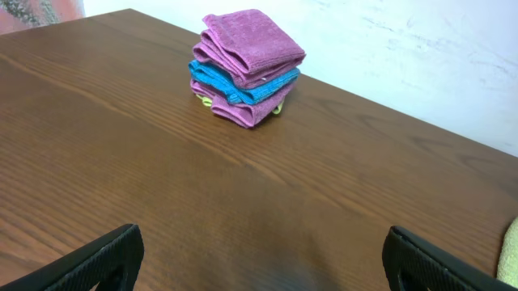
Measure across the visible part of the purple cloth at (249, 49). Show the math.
True span ≈ 13.7 cm
Edge pixels: (203, 18), (285, 73)
Apparent span = √((285 - 203)² + (73 - 18)²) = 99 px
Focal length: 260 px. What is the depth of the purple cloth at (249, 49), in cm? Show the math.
Depth = focal length × true span / apparent span = 260 × 13.7 / 99 = 36.0 cm
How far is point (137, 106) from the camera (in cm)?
37.6
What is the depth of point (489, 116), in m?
0.554
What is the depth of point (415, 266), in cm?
7.7
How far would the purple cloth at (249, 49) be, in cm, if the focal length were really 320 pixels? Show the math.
Depth = focal length × true span / apparent span = 320 × 13.7 / 99 = 44.3 cm
